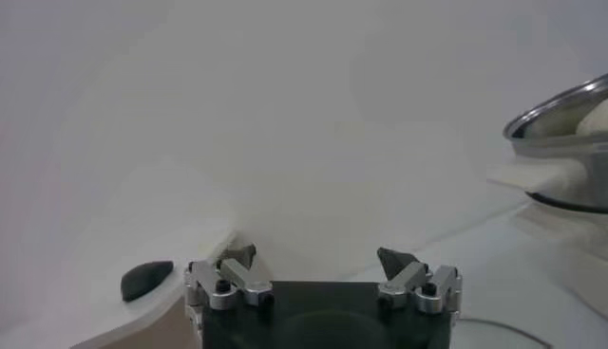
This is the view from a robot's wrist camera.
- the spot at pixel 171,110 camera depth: 66.4 cm
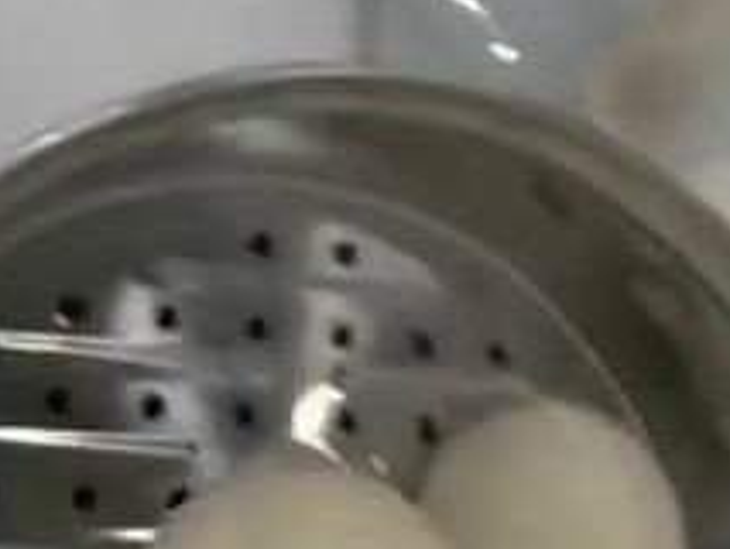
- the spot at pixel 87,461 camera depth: 27.4 cm
